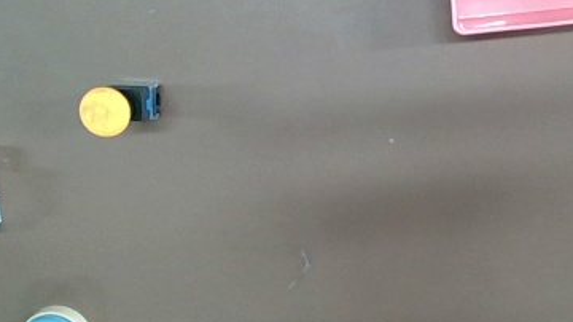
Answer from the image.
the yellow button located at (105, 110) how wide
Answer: 38 mm
